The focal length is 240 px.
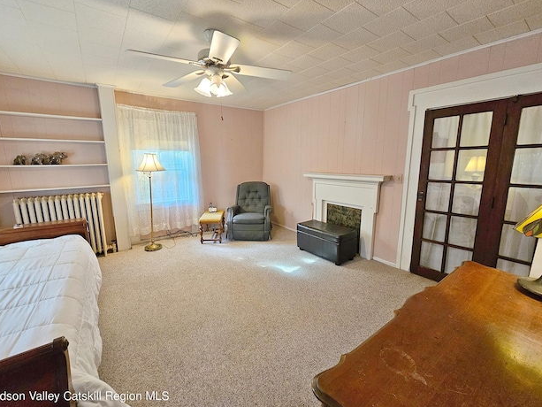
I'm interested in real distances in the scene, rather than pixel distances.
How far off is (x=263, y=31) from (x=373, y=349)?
90.8 inches

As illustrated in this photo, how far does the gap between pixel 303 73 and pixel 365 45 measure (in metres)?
0.88

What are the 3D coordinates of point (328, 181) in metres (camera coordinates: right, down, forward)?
(0.92, -0.35, 3.85)

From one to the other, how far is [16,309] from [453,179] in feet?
12.2

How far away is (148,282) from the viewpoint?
9.01 ft

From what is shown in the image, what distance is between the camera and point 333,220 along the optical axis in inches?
156

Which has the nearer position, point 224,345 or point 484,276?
point 484,276

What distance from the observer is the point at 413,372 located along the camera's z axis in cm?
75

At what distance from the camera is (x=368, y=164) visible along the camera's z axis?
132 inches

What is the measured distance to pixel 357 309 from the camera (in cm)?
229

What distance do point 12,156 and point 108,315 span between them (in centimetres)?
270

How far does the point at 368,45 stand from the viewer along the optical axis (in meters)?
2.27

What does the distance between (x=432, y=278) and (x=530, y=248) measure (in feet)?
3.01

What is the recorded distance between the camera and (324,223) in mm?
3782

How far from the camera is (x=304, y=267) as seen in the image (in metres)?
3.16

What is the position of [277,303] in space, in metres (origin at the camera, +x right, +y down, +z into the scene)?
(0.06, 0.99, 2.36)

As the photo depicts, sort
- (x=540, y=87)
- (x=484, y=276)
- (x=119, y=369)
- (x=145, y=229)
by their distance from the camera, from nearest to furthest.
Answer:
(x=484, y=276), (x=119, y=369), (x=540, y=87), (x=145, y=229)

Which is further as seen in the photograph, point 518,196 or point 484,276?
point 518,196

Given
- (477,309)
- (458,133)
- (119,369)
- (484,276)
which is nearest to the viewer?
(477,309)

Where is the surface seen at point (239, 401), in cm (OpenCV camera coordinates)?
(-19, 117, 141)

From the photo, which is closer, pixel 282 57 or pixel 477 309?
pixel 477 309

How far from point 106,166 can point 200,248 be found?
192cm

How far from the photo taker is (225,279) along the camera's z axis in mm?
2842
